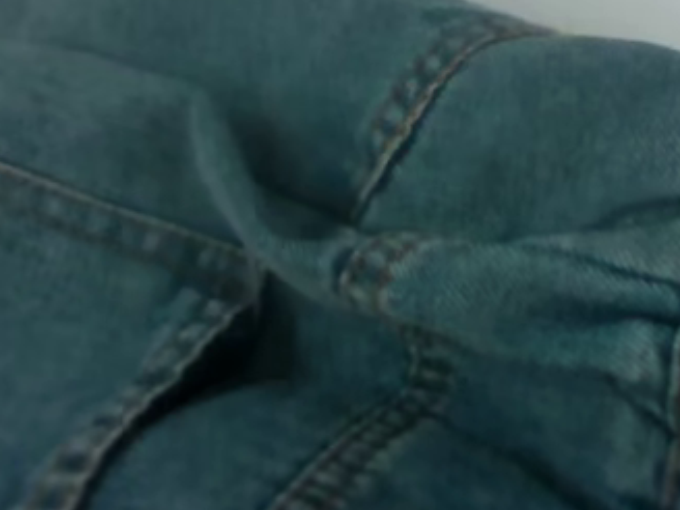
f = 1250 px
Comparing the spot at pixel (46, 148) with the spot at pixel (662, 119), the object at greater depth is the spot at pixel (46, 148).
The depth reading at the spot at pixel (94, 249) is 244 mm.
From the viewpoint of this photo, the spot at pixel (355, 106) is 240 mm away.
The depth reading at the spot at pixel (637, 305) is 199 mm.
